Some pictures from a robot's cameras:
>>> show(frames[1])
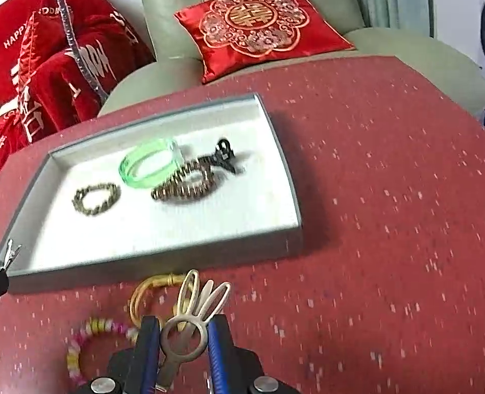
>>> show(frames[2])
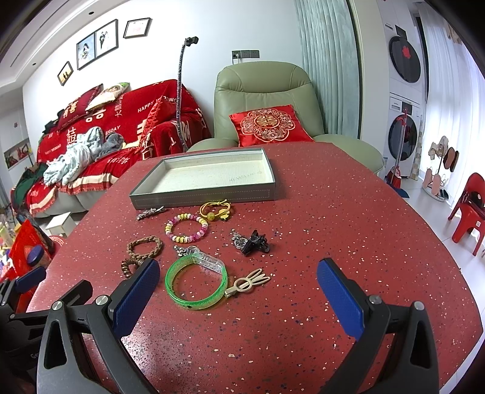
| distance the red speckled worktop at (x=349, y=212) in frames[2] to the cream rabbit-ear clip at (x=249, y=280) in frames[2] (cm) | 21.5 |
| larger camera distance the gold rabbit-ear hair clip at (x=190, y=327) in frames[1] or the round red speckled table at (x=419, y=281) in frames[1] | round red speckled table |
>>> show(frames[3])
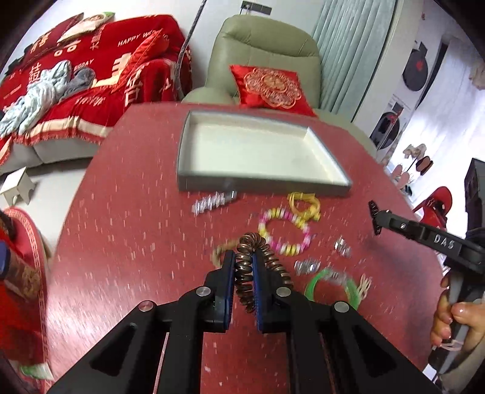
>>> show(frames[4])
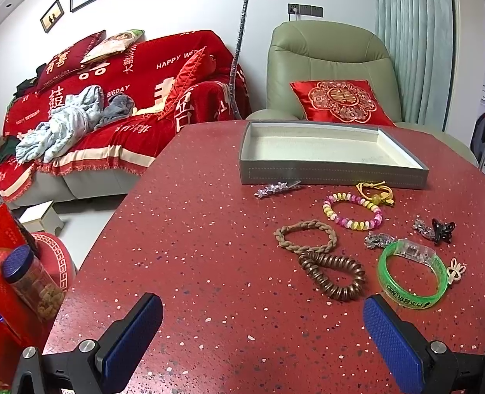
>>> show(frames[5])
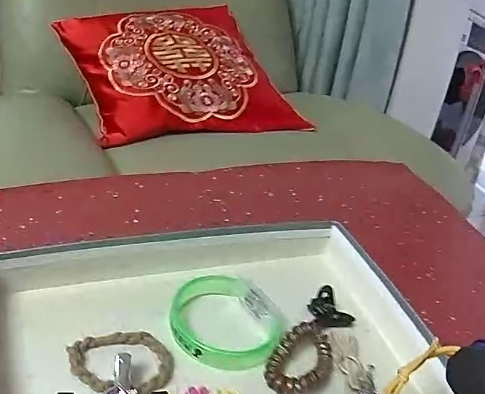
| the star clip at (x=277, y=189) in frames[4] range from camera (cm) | 30.4 |
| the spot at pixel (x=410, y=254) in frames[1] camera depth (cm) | 21.8 |
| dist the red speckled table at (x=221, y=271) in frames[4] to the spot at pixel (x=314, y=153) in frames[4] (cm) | 28.8 |
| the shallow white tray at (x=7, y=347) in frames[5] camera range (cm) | 23.5 |
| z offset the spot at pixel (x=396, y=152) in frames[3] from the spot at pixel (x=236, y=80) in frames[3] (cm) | 86.4 |
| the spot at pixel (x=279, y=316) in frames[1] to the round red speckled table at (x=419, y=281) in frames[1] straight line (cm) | 11.0 |
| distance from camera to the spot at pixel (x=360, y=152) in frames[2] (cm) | 71.0 |
